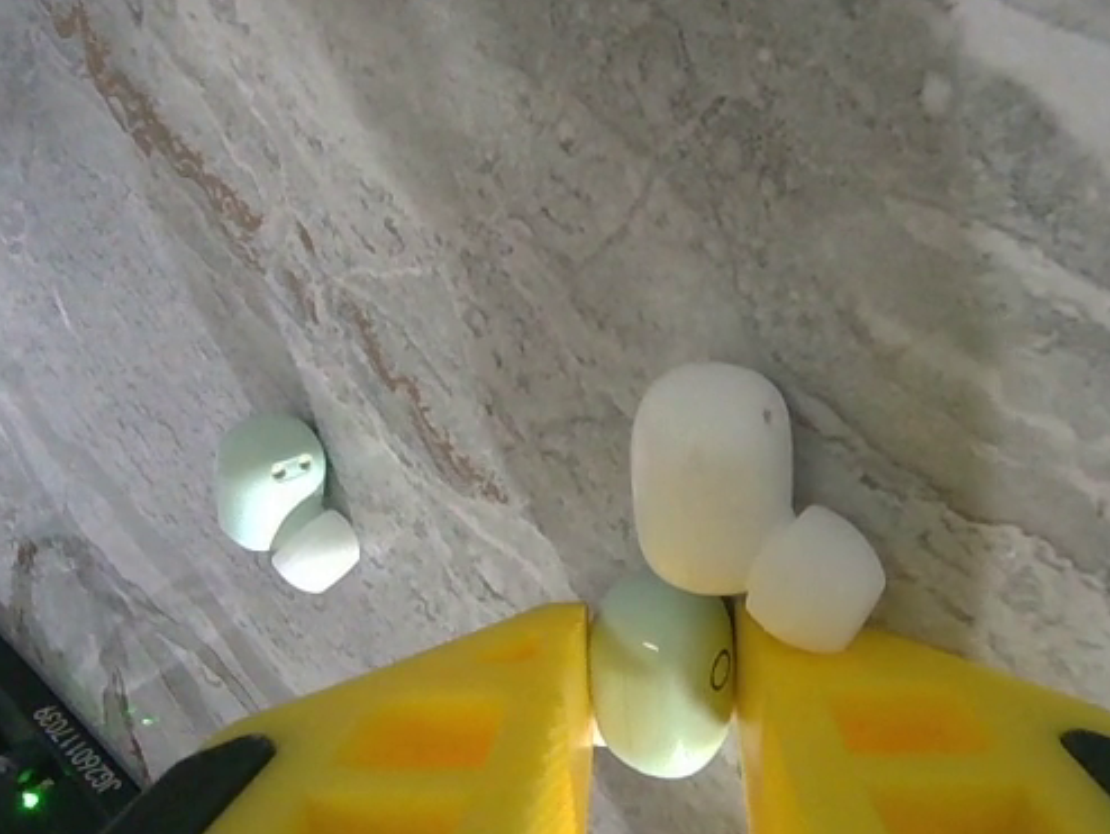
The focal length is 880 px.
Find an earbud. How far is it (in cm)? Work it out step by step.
Position in the image: (661, 680)
Endpoints: (661, 581), (661, 776)
Size in the image = 776 - 581 = 195 px
True size ~ 2.0 cm
Depth = focal length * true size / size in the image = 880 * 2.0 / 195 = 9.0 cm
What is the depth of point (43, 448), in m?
0.213
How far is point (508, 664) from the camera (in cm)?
7.7
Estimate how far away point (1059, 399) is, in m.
0.068
